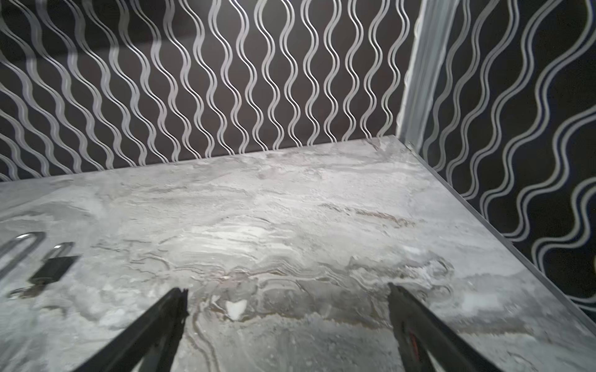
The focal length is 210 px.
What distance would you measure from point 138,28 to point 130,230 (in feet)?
1.103

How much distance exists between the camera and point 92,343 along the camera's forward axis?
0.651 ft

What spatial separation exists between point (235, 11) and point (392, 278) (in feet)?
1.476

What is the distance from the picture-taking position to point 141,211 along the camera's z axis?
1.125ft

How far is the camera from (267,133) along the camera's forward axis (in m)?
0.483

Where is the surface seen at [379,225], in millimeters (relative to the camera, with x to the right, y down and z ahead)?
(120, 55, 270)

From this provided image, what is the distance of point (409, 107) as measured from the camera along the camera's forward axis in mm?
443

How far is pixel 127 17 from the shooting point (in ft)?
1.203

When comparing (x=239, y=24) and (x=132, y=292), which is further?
(x=239, y=24)

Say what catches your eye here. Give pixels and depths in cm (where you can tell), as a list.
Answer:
- small key [27,290]
- small black padlock [55,267]: 26.2 cm

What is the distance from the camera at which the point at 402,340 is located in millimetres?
85

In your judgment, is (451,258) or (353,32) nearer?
(451,258)

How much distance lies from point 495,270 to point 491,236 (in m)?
0.048

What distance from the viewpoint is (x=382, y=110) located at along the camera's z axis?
1.505 feet

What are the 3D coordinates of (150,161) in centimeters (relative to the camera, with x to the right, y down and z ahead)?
(-33.4, -4.4, 51.0)

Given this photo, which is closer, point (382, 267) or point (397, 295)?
point (397, 295)

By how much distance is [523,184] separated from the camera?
0.256 metres

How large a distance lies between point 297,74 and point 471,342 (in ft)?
1.410
